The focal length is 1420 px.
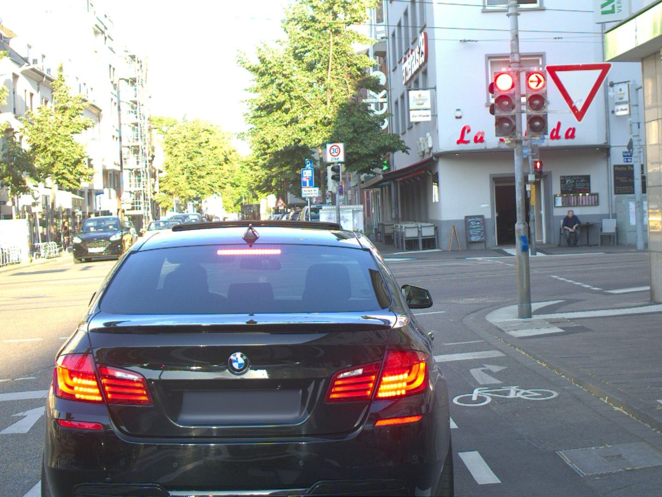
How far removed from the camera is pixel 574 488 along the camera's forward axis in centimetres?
773

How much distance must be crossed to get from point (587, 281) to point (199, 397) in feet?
66.7

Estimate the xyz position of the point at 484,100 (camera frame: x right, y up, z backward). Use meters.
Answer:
(5.07, 4.86, -46.83)

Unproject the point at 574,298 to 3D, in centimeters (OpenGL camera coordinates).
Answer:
(366, -75, -2128)

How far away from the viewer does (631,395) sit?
10491 millimetres

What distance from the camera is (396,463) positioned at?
567cm

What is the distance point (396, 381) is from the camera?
577 cm

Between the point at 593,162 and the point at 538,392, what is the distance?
3643cm

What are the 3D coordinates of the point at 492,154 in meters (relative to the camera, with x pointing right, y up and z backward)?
(5.36, 3.09, -46.85)

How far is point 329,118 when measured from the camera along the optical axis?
165 feet

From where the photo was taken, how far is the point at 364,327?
18.5ft

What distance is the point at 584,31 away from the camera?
4679 cm

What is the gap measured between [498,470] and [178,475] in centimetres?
319

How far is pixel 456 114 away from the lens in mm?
46822

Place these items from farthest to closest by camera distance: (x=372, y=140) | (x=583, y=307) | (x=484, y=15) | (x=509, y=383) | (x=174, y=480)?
(x=372, y=140) → (x=484, y=15) → (x=583, y=307) → (x=509, y=383) → (x=174, y=480)

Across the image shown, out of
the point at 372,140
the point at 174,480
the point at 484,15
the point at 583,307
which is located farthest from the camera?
the point at 372,140

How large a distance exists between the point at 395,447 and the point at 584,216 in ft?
136

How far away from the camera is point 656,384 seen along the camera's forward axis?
1106 centimetres

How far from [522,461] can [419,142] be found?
168 ft

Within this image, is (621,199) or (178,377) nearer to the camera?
(178,377)

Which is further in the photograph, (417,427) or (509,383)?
(509,383)

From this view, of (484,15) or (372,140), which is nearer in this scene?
(484,15)

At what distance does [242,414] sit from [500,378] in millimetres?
6726
